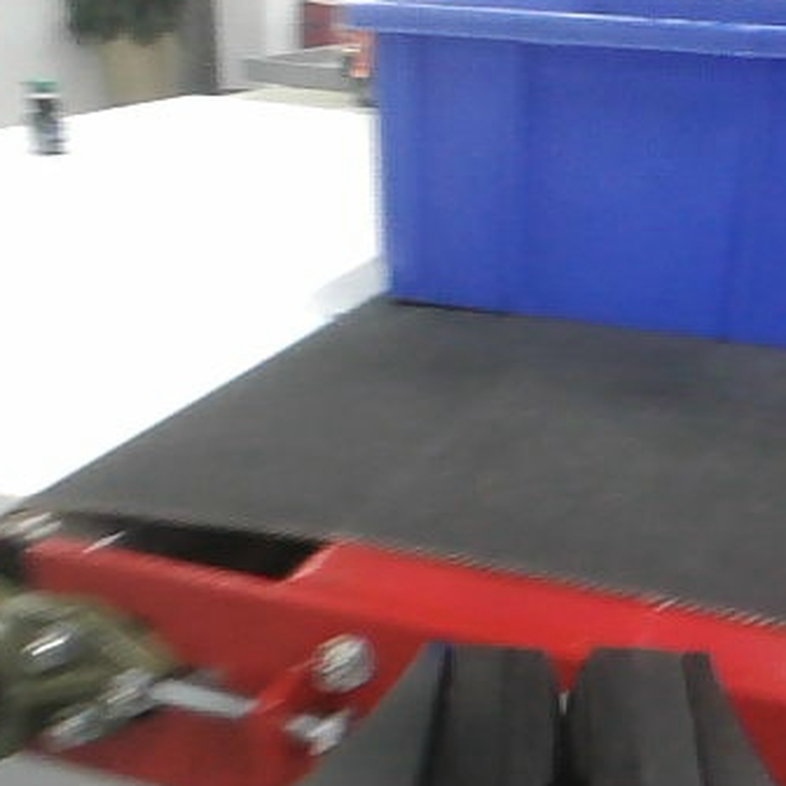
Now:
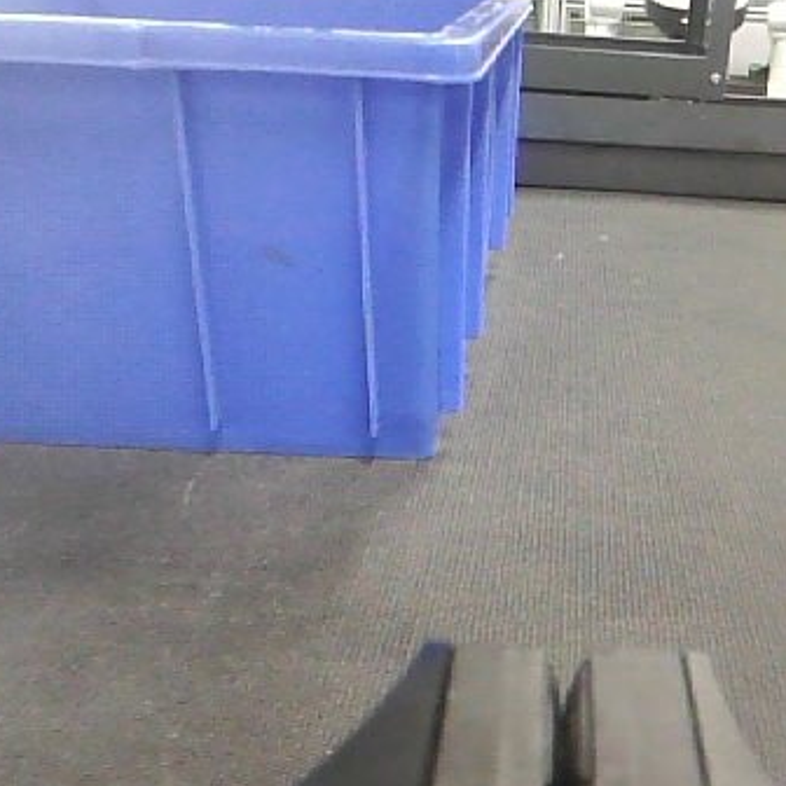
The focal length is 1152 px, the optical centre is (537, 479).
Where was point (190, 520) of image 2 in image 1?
[728, 377]
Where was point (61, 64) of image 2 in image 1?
[694, 56]
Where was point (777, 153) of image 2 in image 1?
out of view
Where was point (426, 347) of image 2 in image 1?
out of view
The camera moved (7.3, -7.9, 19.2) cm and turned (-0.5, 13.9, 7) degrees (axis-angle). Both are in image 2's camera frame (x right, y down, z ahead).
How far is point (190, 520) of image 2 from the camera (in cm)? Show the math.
In image 1: (728, 377)
Lens distortion: small
Corrected for the turn = (728, 377) rotated by (0.5, -13.9, -7) degrees = (433, 363)
Disparity in x = 433 - 190 = 243 px
Pixels from centre = 433 - 537 = -104 px
Depth = (focal length × move right - pixels from centre × move ahead) / disparity = (1152 × 7.3 - (-104) × 19.2) / 243 = (8409.6 - (-1996.8)) / 243 = 10406.4 / 243 = 42.8 cm
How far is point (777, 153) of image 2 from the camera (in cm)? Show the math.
In image 1: out of view, so can't triangulate
Estimated depth ≈ 100.5 cm
